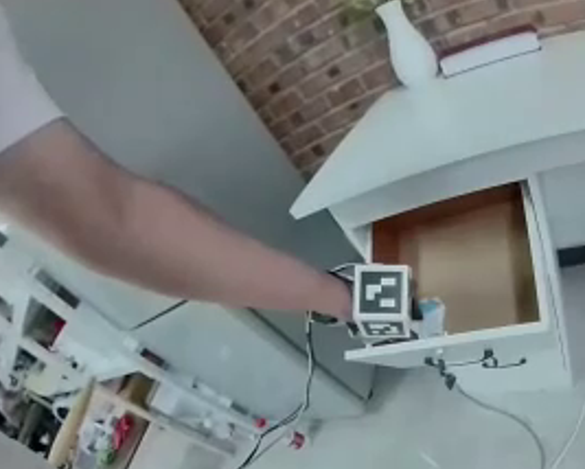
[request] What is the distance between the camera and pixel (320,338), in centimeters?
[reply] Pixel (320,338) sits about 108.5 cm away.
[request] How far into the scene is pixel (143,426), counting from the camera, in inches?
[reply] Around 55.5 in.
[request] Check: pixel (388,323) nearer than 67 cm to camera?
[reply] Yes
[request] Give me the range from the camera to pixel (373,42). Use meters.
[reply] About 0.992 m.
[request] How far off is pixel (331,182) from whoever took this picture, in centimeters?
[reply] 59.4 cm from the camera.
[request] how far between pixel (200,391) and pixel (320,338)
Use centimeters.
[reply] That's roughly 60.1 cm.
